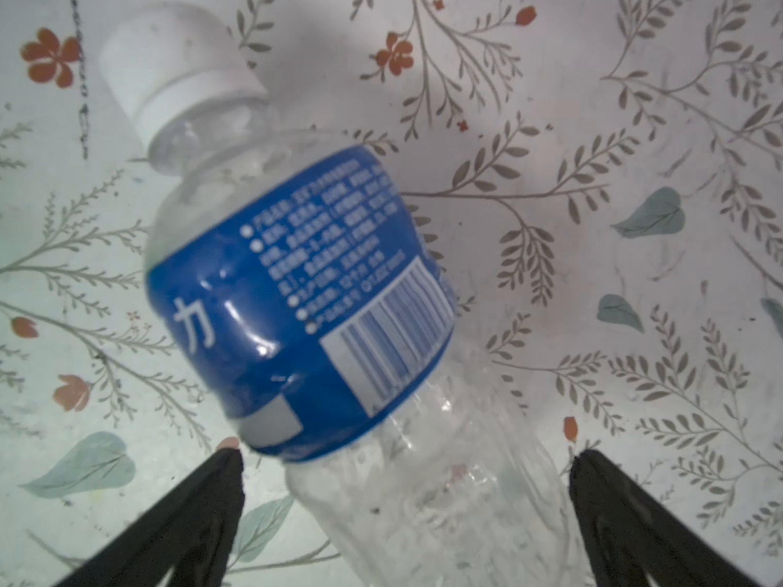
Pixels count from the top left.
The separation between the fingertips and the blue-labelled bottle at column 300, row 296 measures 0.060m.
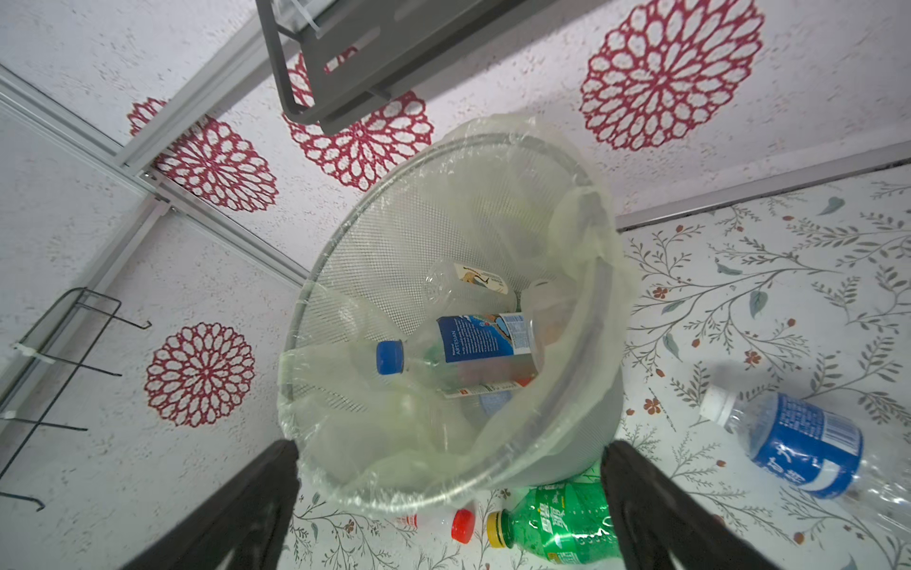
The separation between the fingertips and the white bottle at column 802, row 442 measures 0.317m.
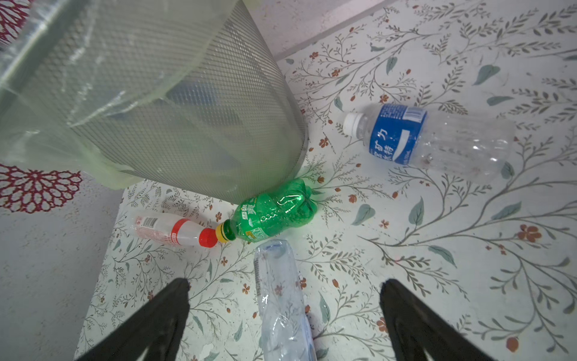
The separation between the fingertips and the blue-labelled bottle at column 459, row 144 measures 0.210m.
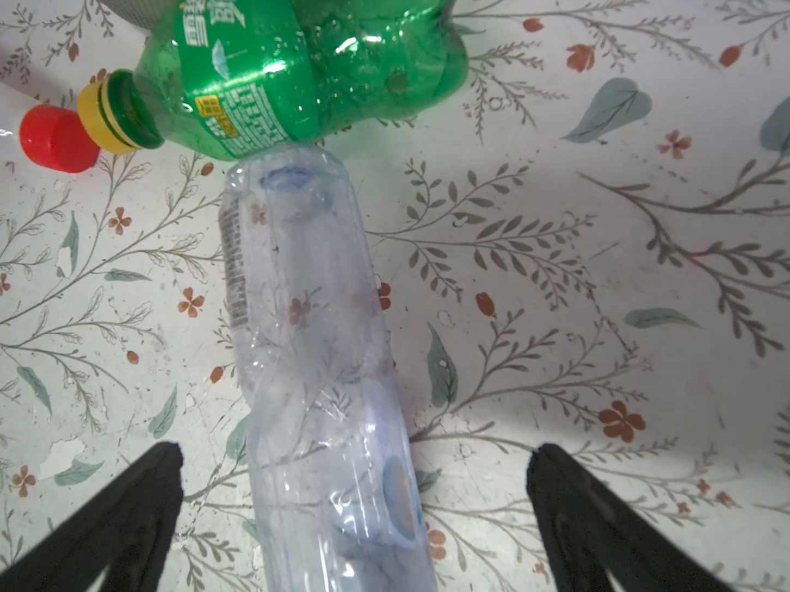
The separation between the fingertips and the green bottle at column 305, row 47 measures 0.124m.
